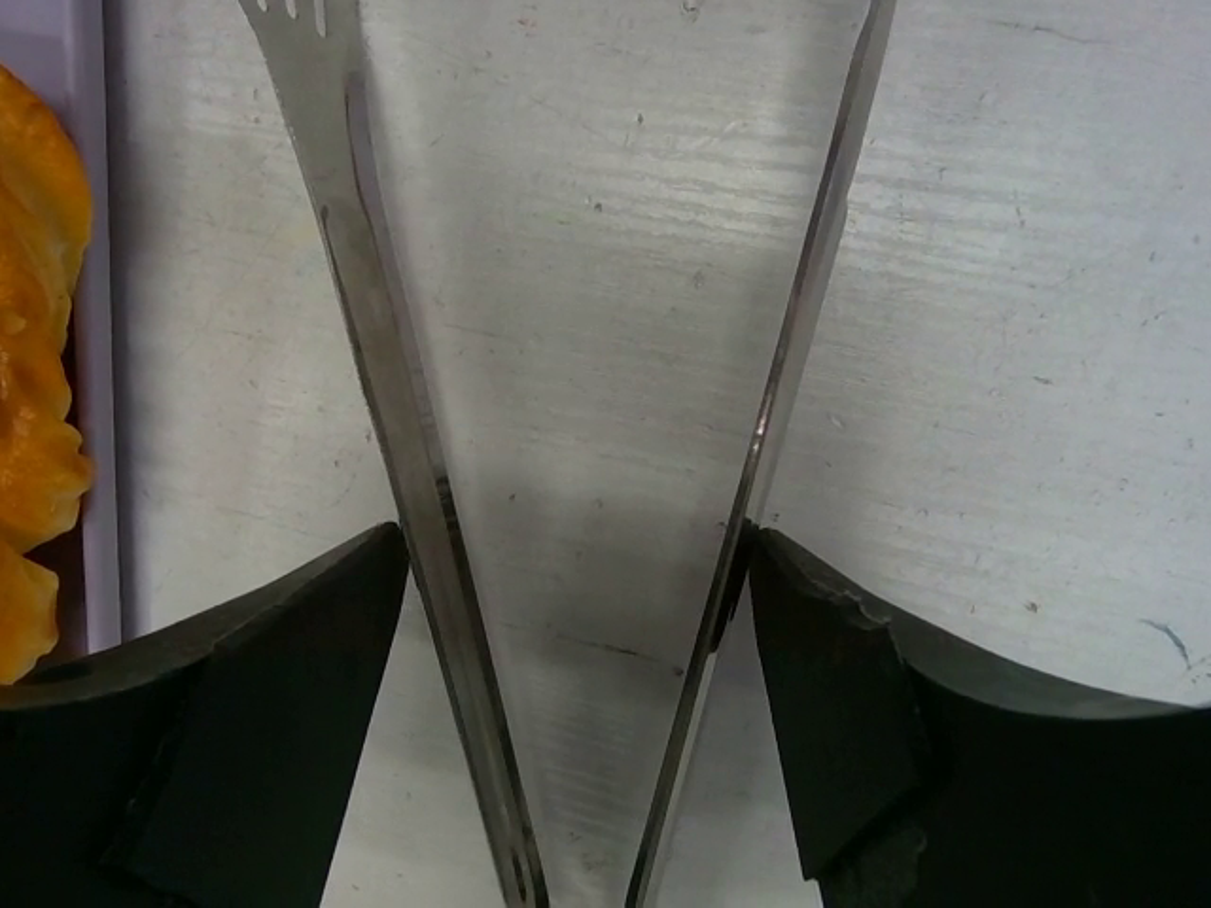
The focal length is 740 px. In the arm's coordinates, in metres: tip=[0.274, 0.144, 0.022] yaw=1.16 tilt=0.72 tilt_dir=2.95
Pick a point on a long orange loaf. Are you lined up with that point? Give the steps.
Long orange loaf: pixel (44, 184)
Where the gripper would land if lowered vertically: (585, 533)
Error right in the picture ≈ -0.091 m
Error up in the picture ≈ 0.068 m
Picture right, in the arm's axes = (cos(yaw), sin(yaw)) = (cos(1.16), sin(1.16)) = (0.399, 0.917)
Picture up, in the arm's axes = (-sin(yaw), cos(yaw)) = (-0.917, 0.399)
Move = error right * picture right + error up * picture up = -0.091 * (0.399, 0.917) + 0.068 * (-0.917, 0.399) = (-0.099, -0.056) m
New position = tip + move = (0.274, 0.144) + (-0.099, -0.056) = (0.175, 0.088) m
Distance to move = sqrt((-0.099)^2 + (-0.056)^2) = 0.114 m
Lined up (within 0.02 m)? 0.114 >= 0.02, so no
